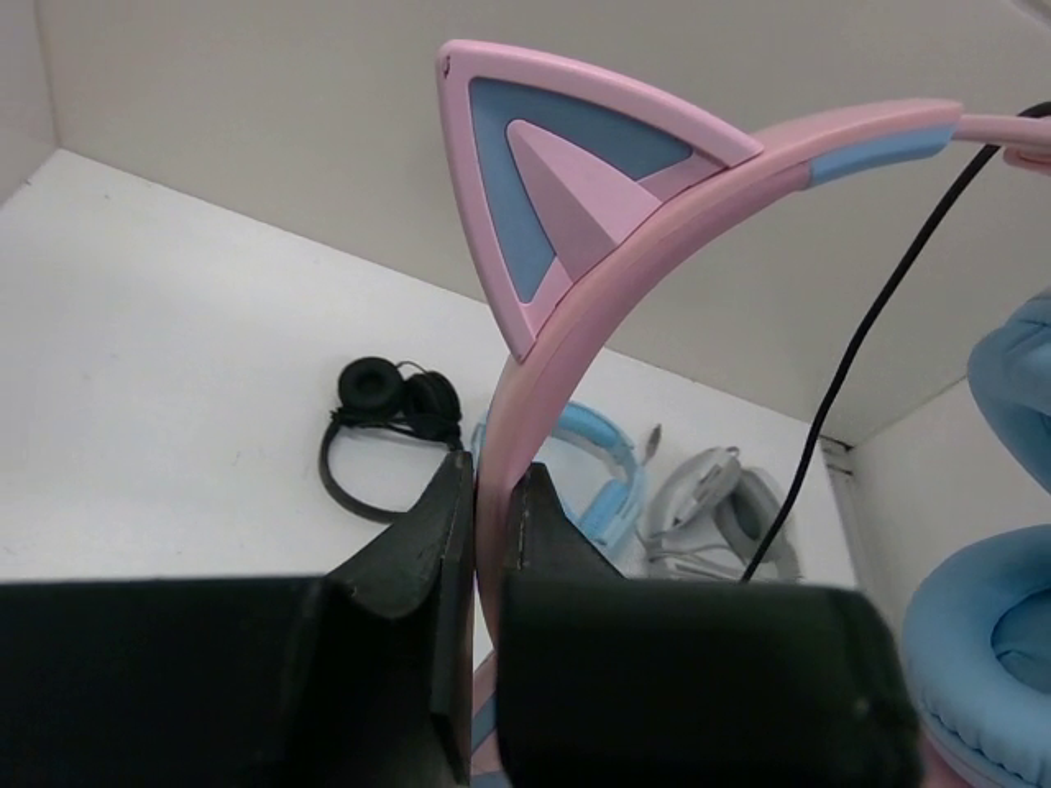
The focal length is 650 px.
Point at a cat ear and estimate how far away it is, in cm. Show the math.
Position in the image: (567, 148)
Opposite edges: (457, 41), (627, 237)
Size in pixels = √((627 - 457)² + (237 - 41)²) = 259 px
Real size ≈ 3.9 cm
Distance = focal length · real size / size in pixels = 650 · 3.9 / 259 = 9.8 cm
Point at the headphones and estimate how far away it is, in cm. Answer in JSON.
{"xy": [417, 406], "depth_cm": 68.1}
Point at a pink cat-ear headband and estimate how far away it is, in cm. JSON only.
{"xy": [593, 179], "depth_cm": 10.3}
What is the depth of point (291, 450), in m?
0.634
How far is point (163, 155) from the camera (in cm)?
72.1
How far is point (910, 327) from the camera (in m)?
0.857
